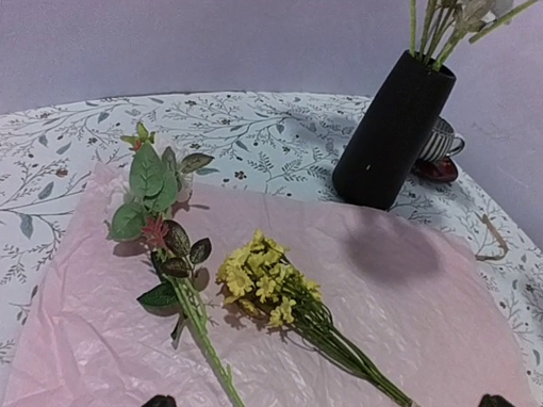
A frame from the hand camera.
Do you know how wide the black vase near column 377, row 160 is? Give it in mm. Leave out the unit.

81

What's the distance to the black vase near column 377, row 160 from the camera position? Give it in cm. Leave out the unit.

44.1

